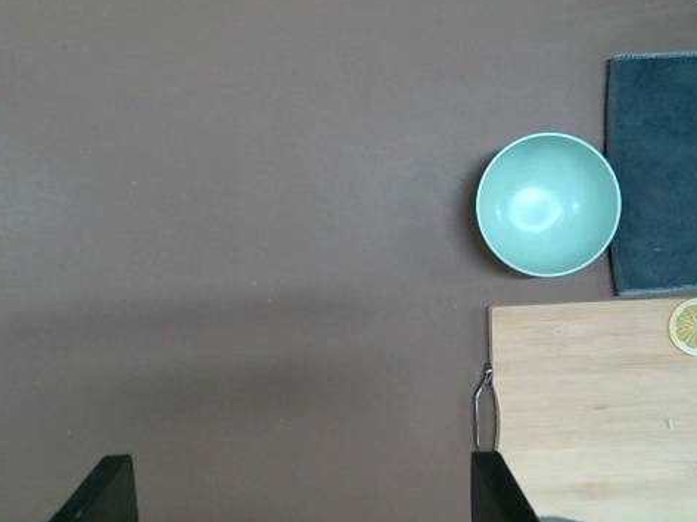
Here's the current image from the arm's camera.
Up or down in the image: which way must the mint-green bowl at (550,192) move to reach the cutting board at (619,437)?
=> down
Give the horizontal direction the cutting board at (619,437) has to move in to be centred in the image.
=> left
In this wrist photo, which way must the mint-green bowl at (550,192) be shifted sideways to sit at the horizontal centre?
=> left
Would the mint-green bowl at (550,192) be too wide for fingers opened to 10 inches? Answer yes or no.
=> no
